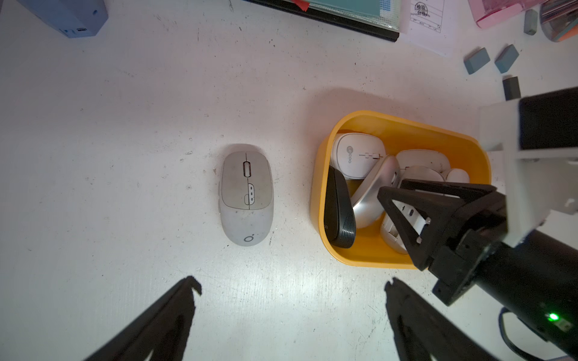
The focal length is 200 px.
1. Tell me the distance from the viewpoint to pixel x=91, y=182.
Depth: 22.0 cm.
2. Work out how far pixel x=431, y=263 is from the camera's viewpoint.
Pixel x=431, y=263 sits about 18.0 cm away.
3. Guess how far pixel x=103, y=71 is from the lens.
It's 22.3 cm away.
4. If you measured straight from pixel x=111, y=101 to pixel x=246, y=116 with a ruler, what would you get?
My estimate is 14.8 cm.
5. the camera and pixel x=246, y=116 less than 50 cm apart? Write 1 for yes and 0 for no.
1
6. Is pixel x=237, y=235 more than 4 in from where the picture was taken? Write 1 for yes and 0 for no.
1
